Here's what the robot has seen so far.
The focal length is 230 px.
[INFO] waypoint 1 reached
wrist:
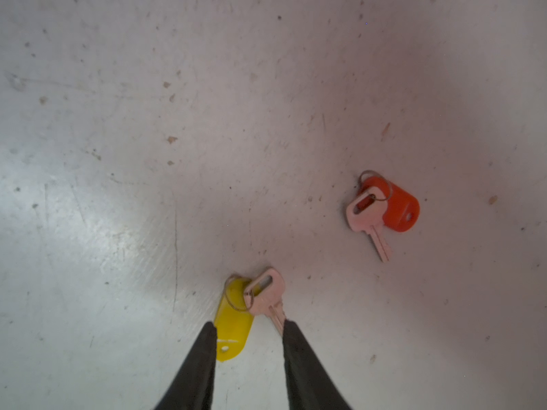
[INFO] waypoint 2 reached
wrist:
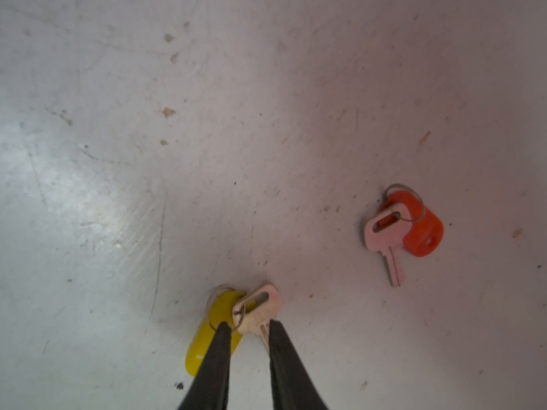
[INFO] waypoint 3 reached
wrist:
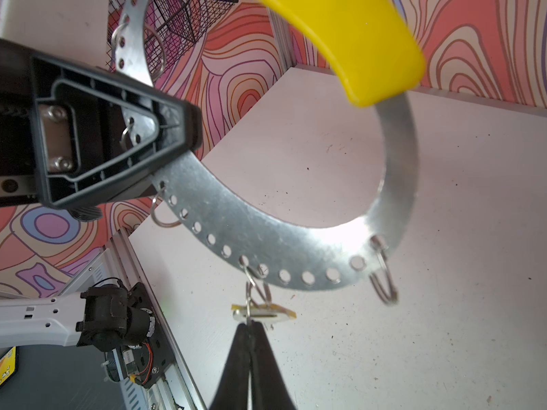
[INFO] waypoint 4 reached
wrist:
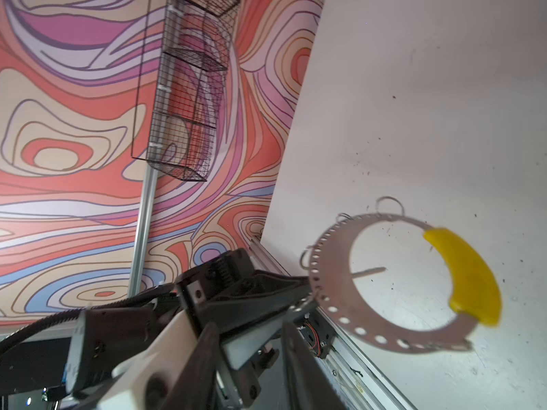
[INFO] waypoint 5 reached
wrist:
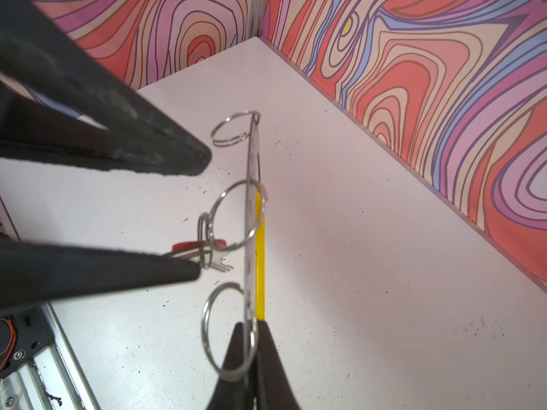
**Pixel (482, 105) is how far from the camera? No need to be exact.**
~471 mm

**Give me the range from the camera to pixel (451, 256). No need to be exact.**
~513 mm

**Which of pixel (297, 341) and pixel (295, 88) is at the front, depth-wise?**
pixel (297, 341)

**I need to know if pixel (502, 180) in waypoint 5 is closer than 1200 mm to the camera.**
yes

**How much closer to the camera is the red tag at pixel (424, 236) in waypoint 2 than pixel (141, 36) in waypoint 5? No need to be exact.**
356 mm

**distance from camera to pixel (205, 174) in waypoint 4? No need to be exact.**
~672 mm

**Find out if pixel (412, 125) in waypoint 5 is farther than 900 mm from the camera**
no

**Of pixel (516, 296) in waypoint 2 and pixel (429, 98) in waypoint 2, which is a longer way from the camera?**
pixel (516, 296) in waypoint 2

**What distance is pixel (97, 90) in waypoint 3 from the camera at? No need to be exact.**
~87 mm

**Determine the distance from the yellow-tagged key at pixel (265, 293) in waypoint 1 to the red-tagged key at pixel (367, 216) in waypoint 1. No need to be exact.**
~72 mm

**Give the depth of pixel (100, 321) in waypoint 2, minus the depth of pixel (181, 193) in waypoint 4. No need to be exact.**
-562 mm

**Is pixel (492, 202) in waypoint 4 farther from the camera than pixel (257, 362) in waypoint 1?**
yes

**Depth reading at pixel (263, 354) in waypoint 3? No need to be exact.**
~74 mm

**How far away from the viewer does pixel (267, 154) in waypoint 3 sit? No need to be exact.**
~598 mm

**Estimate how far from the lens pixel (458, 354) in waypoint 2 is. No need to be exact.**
~194 mm

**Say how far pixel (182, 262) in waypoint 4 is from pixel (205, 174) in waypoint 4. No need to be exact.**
~279 mm

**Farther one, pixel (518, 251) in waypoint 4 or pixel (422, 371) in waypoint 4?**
pixel (422, 371) in waypoint 4

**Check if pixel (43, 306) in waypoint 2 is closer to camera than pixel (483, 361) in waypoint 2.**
yes

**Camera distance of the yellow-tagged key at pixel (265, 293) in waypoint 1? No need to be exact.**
~129 mm

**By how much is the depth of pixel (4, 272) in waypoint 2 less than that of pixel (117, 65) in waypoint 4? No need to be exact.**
414 mm

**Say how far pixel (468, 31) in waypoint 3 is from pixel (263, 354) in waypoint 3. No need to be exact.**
~618 mm

